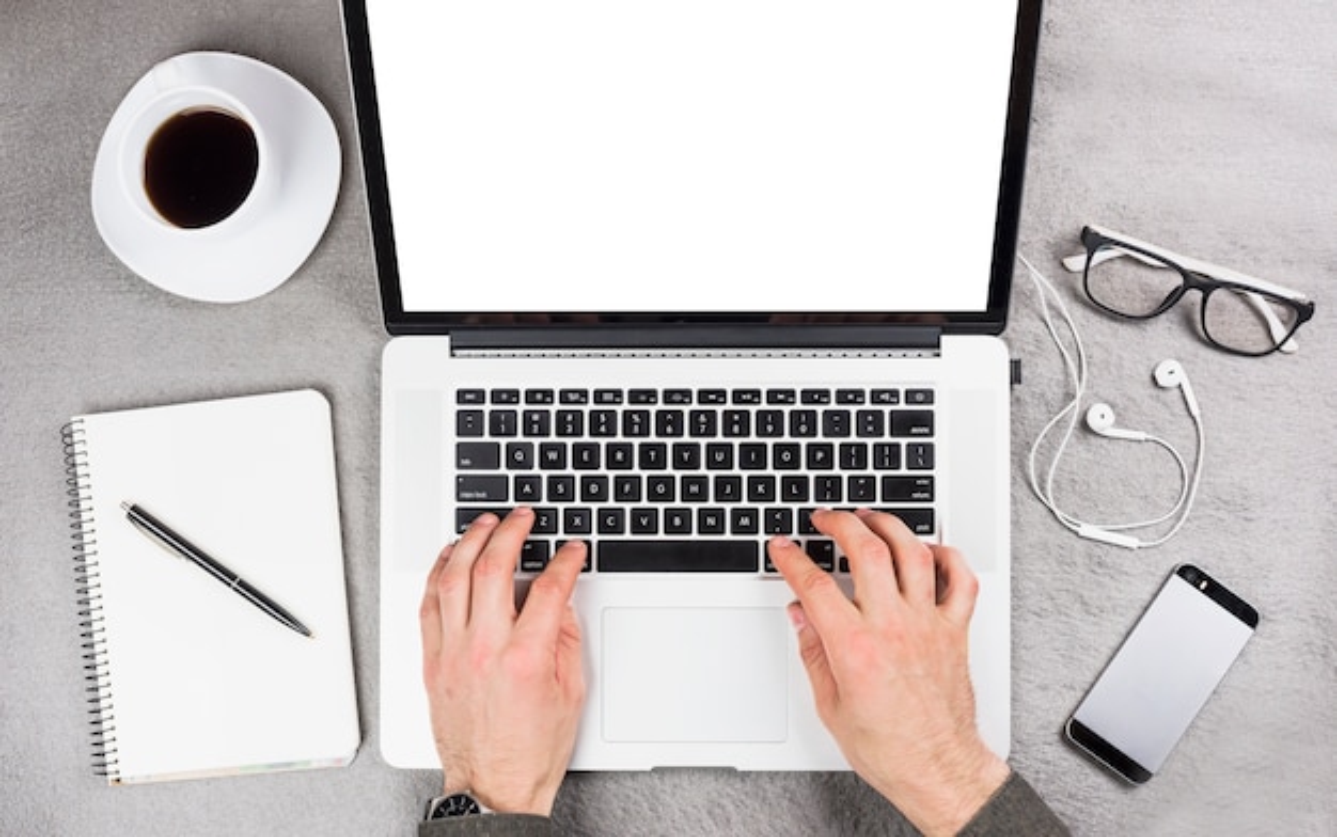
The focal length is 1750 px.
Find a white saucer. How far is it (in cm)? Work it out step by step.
Location: (268, 229)
Edges: (148, 280), (310, 92)
Size in the image = √((310 - 148)² + (280 - 92)²) = 248 px
True size ≈ 14.2 cm
Distance = focal length · true size / size in the image = 1750 · 14.2 / 248 = 100.2 cm
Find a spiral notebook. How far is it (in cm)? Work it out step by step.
Location: (193, 622)
Edges: (201, 404), (227, 771)
Size in the image = √((227 - 201)² + (771 - 404)²) = 368 px
True size ≈ 21.2 cm
Distance = focal length · true size / size in the image = 1750 · 21.2 / 368 = 100.8 cm
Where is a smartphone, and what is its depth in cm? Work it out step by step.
Location: (1162, 673)
Edges: (1100, 761), (1224, 588)
Size in the image = √((1224 - 1100)² + (761 - 588)²) = 213 px
True size ≈ 12.2 cm
Distance = focal length · true size / size in the image = 1750 · 12.2 / 213 = 100.2 cm
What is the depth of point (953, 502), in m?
0.985
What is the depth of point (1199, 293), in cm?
102.7
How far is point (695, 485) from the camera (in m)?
0.978
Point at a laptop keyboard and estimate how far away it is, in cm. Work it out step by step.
Location: (690, 468)
Edges: (455, 472), (934, 460)
Size in the image = √((934 - 455)² + (472 - 460)²) = 479 px
True size ≈ 26.8 cm
Distance = focal length · true size / size in the image = 1750 · 26.8 / 479 = 97.9 cm
